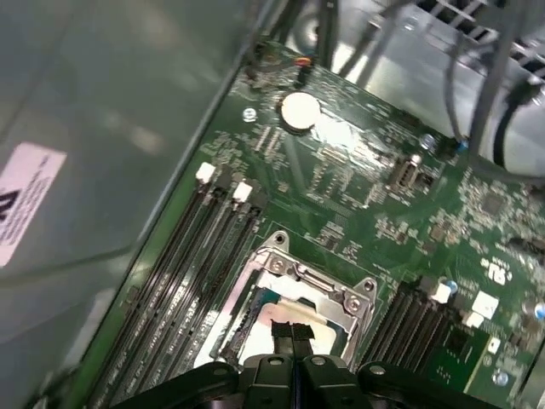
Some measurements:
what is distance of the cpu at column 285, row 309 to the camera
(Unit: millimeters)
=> 179 millimeters.
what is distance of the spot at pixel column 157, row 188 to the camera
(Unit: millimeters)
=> 165 millimeters.
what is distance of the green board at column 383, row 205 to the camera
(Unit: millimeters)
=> 191 millimeters.
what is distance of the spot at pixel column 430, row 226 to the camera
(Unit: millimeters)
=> 193 millimeters.
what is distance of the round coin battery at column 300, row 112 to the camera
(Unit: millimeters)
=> 183 millimeters.
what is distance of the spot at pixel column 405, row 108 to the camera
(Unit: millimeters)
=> 206 millimeters.
